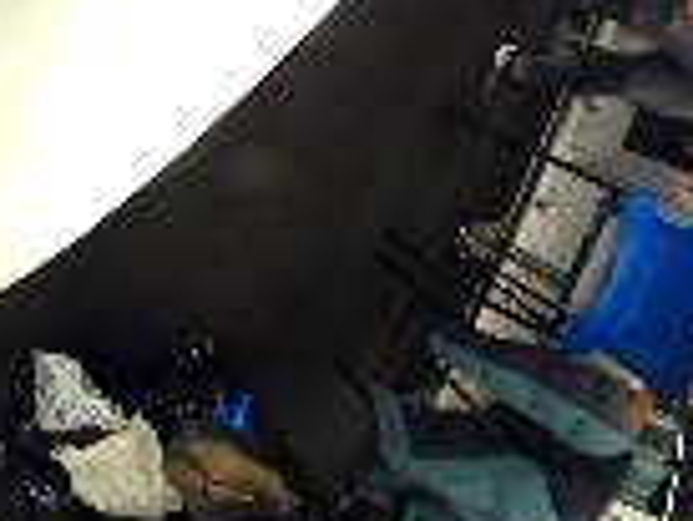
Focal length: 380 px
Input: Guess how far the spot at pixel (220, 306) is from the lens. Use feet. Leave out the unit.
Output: 4.0
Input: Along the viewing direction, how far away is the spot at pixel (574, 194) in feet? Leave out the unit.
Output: 6.1
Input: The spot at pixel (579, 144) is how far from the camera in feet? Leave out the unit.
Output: 6.0
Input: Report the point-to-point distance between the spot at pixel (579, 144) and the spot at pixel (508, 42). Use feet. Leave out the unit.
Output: 3.0
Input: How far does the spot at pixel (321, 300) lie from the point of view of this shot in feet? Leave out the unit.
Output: 4.8
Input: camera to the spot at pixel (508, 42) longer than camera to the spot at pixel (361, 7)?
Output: yes
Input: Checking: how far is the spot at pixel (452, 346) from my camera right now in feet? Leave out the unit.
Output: 3.6
